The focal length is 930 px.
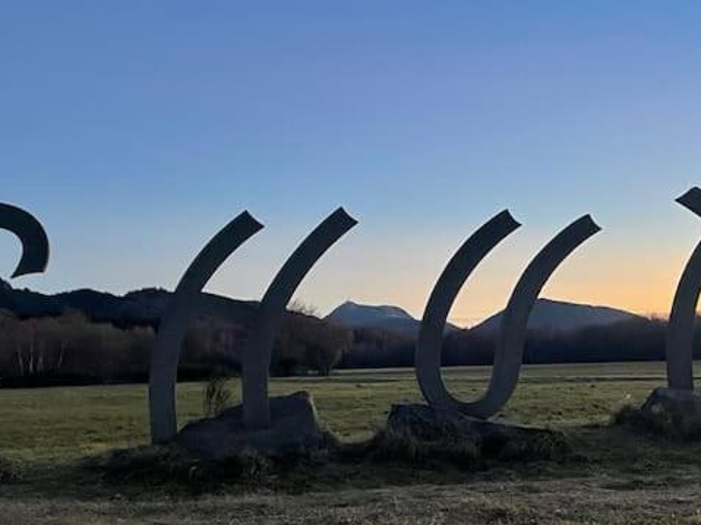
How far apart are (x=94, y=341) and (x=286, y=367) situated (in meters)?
6.41

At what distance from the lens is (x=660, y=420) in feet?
38.9

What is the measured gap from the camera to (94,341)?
32064mm

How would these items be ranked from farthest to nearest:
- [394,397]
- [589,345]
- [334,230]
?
1. [589,345]
2. [394,397]
3. [334,230]

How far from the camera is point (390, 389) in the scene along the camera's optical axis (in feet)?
89.6

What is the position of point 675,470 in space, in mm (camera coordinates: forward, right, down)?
(10142, 3690, 2357)

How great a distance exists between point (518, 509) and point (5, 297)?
38926 mm

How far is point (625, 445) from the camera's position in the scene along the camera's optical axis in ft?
36.7

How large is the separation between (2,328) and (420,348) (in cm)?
2715

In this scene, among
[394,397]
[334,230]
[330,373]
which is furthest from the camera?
[330,373]

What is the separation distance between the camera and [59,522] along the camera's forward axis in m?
8.06

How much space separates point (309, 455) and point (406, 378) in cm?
2490

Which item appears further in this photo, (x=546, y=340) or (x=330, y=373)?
(x=546, y=340)

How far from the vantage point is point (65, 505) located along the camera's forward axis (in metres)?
9.24

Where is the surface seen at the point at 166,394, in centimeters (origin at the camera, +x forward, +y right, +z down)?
(1147, -222, 161)

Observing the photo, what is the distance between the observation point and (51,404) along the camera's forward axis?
2424cm

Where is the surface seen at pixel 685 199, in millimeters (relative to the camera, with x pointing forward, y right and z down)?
(12727, 4669, -882)

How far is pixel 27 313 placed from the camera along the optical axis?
3643 centimetres

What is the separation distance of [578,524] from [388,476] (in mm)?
3453

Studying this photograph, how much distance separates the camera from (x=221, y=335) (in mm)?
30361

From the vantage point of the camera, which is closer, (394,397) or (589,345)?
(394,397)

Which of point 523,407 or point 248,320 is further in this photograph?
point 523,407

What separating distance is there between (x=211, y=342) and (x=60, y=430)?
43.1ft
